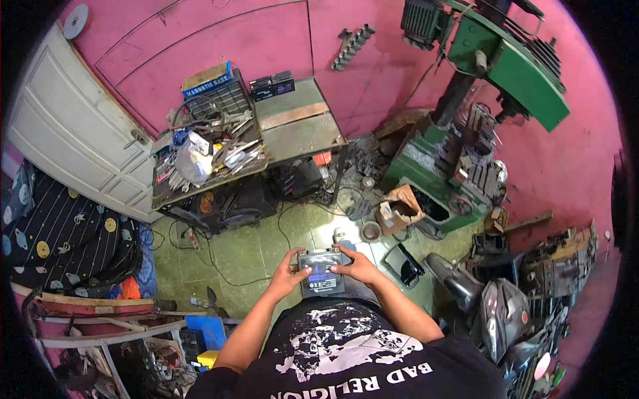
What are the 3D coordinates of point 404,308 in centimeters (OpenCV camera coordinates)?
(21.2, 25.3, 40.1)

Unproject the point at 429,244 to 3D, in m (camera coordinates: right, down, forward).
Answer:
(0.917, 0.350, 1.412)

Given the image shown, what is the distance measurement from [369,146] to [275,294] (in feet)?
4.681

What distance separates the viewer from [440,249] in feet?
4.732

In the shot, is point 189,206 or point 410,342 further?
point 189,206

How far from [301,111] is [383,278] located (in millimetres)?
824

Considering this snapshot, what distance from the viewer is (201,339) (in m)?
0.793

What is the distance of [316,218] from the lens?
1556 mm

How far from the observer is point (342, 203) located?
5.040 ft

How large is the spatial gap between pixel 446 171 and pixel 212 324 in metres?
1.626

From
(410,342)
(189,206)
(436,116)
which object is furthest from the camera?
(189,206)

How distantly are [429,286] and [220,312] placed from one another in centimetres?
163.5

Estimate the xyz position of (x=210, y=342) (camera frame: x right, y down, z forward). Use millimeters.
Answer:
(-555, 761, 799)

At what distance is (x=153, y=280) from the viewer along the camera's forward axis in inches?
55.50

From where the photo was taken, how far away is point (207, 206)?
123.2 centimetres

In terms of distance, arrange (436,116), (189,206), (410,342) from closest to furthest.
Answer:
(410,342) < (436,116) < (189,206)

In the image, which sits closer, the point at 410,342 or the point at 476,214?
the point at 410,342

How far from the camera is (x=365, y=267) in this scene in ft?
1.586

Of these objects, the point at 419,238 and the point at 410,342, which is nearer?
the point at 410,342

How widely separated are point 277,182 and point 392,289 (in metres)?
1.317

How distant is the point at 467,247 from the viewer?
4.484ft

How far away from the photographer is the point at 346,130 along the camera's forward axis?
152.7 centimetres

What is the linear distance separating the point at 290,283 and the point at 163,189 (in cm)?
81.5
